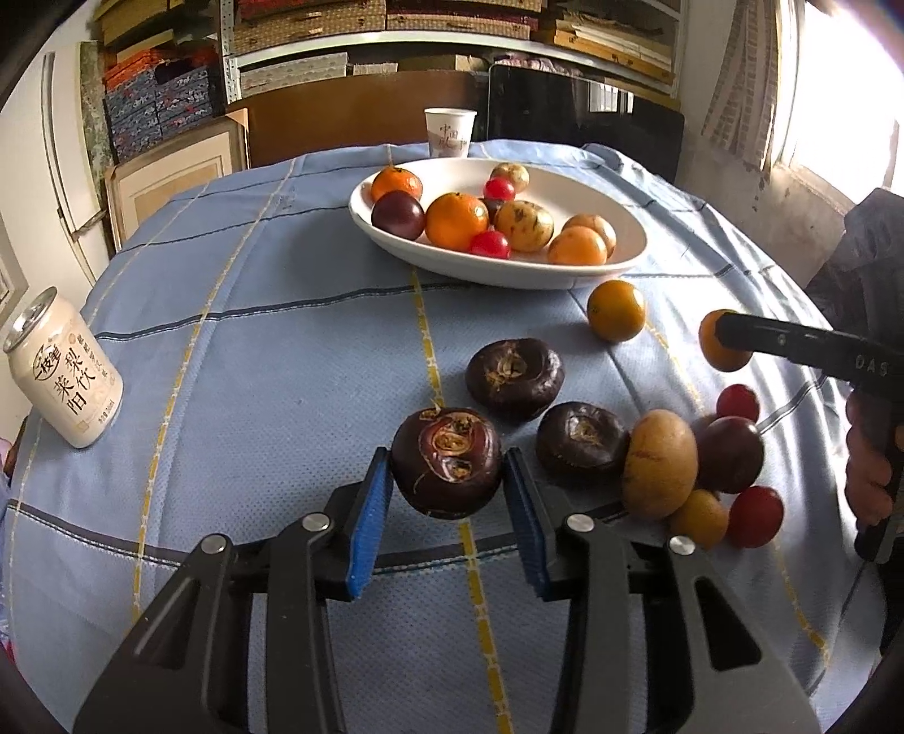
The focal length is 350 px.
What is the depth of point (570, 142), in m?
1.165
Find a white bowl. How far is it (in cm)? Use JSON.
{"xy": [563, 197], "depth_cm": 32.9}
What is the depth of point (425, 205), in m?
0.308
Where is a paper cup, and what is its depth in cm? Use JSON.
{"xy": [450, 126], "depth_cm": 38.0}
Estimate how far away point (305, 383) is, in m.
0.172
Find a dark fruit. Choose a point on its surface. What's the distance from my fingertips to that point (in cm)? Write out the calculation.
Where the fingertips would meet: pixel (446, 463), depth ~ 13.1 cm
Dark fruit: pixel (444, 454), depth ~ 10.9 cm
Ahead = object depth - fingertip depth = 10.9 - 13.1 = -2.2 cm
Right of the fingertips ~ -0.1 cm
Down from the fingertips ~ -0.9 cm
Straight-line distance = sqrt(ahead**2 + right**2 + down**2) = sqrt((-2.2)**2 + (-0.1)**2 + (-0.9)**2) = 2.4 cm
